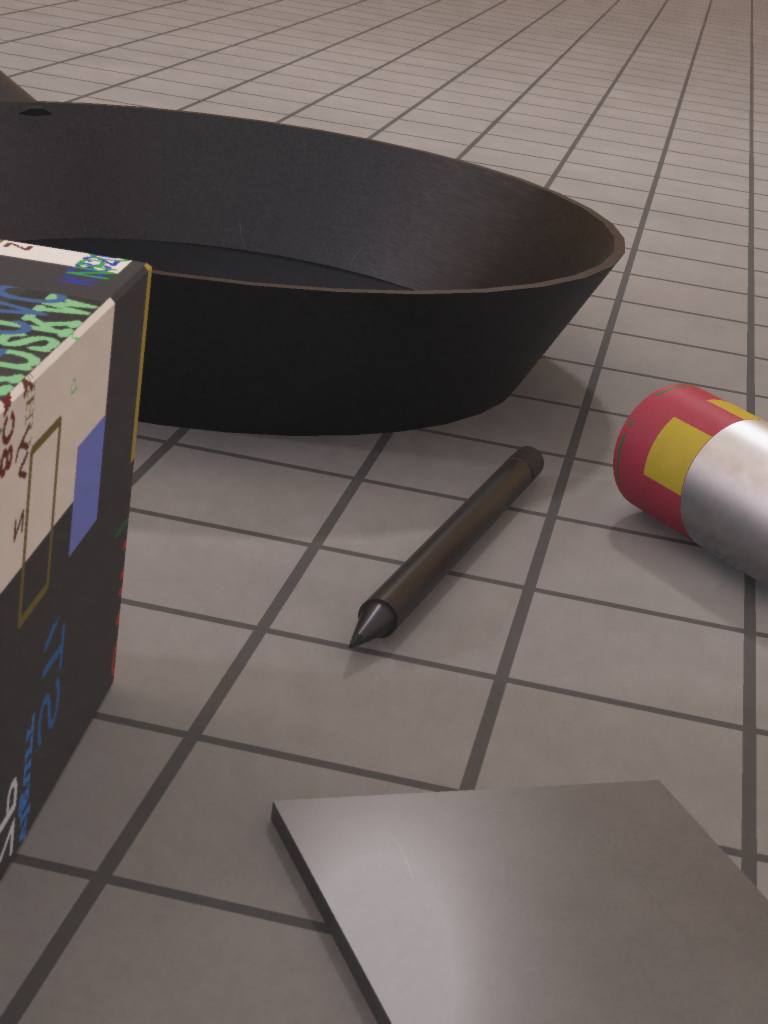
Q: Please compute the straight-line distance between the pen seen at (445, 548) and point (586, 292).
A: It's about 14 cm.
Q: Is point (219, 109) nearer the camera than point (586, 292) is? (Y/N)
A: N.
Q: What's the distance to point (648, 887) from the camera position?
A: Around 29 cm.
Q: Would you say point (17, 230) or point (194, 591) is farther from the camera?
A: It's point (17, 230).
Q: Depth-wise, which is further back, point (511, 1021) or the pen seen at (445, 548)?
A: The pen seen at (445, 548) is more distant.
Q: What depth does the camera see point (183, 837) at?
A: Roughly 29 cm from the viewpoint.
